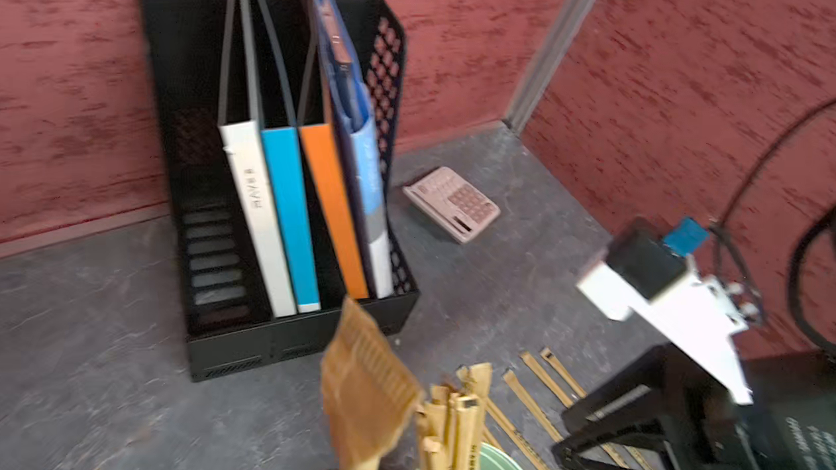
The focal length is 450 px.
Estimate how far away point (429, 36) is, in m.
0.656
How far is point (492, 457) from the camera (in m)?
0.348
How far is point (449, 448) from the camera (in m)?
0.307
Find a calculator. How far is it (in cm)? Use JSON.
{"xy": [446, 197], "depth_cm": 70.3}
